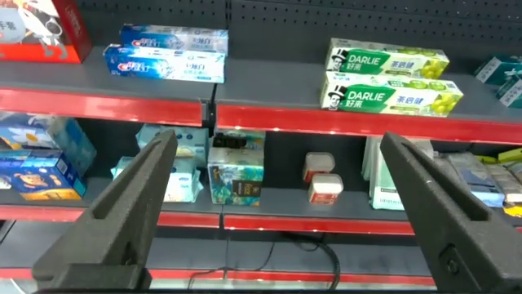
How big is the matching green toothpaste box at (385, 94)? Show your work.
Actual size ≈ 22.0 cm
Opposite edges: (322, 90), (459, 99)
Size in pixels = √((459 − 322)² + (99 − 90)²) = 137 px
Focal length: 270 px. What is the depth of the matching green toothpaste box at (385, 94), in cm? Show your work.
Depth = focal length × actual size / size in pixels = 270 × 22.0 / 137 = 43.4 cm
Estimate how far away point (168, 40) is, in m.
0.496
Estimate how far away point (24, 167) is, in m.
0.622
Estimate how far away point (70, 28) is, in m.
0.440
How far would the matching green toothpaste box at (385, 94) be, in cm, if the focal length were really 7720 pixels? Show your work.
Depth = focal length × actual size / size in pixels = 7720 × 22.0 / 137 = 1239.7 cm
